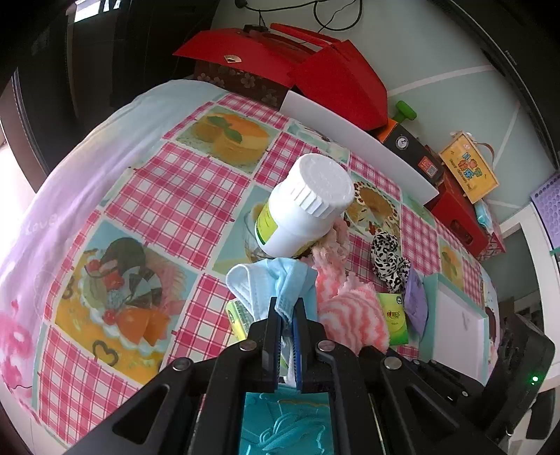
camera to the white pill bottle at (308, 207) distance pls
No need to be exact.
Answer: 14 cm
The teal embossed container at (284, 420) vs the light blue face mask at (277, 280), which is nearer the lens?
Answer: the teal embossed container
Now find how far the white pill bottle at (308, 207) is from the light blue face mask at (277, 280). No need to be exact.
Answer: 5 cm
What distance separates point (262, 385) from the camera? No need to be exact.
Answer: 6 cm
